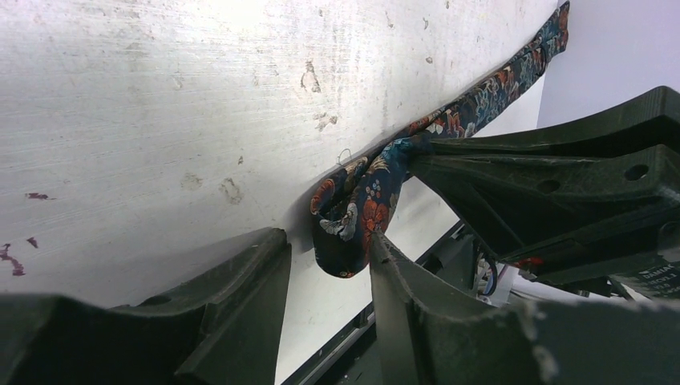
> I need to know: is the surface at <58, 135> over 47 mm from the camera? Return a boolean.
True
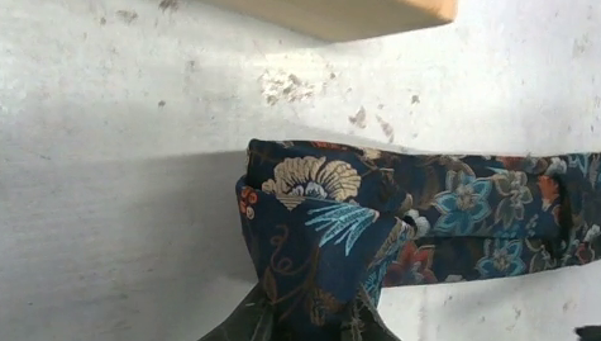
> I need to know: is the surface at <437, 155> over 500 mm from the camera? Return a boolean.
False
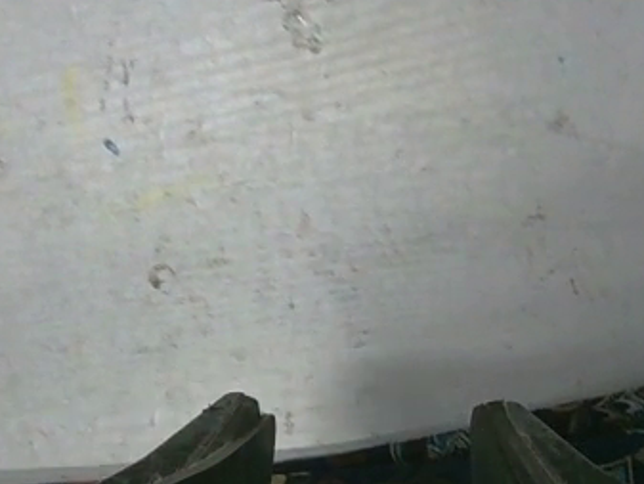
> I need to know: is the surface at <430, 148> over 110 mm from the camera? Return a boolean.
True
